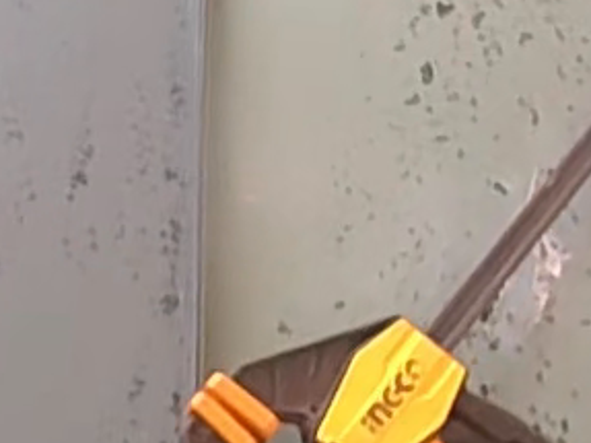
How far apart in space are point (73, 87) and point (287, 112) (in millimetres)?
129

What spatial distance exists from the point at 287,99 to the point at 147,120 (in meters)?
0.084

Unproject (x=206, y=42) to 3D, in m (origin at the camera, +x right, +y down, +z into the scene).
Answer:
(-0.054, -0.109, 0.699)

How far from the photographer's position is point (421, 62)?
2.336 ft

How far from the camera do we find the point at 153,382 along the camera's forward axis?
60.3 centimetres

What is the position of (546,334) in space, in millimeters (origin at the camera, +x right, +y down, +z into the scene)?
(136, 61, 627)

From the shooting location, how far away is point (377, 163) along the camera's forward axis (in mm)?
675

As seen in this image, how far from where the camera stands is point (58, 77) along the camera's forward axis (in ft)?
2.270

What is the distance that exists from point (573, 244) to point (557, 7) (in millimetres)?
173

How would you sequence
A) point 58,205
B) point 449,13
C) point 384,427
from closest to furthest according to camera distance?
point 384,427
point 58,205
point 449,13

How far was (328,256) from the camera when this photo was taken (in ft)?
2.120

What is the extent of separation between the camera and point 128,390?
0.601 m

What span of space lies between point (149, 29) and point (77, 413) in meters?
0.245

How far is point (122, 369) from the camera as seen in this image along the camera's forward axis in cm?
60.5

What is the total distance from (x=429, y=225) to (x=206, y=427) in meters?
0.185

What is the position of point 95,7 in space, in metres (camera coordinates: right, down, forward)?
(-0.125, -0.134, 0.718)

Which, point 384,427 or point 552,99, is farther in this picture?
point 552,99

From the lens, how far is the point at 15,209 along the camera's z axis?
25.51 inches

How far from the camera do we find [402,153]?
2.230 feet

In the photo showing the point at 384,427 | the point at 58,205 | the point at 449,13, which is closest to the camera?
the point at 384,427

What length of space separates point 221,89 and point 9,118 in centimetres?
12.5

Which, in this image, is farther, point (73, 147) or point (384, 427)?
point (73, 147)
